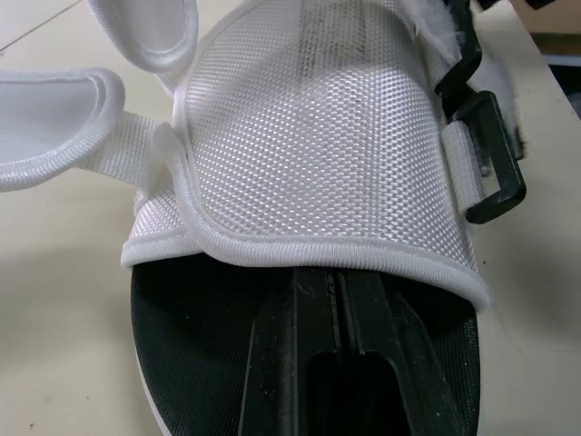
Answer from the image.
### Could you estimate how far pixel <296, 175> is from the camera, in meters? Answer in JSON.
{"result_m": 0.084}

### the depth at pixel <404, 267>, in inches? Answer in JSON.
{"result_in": 2.9}

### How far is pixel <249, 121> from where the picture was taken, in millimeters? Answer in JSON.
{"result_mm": 97}

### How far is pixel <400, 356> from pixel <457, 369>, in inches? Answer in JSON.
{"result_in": 1.6}

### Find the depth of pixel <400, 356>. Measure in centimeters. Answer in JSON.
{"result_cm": 5.7}

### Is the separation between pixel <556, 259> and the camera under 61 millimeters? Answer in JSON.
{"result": false}

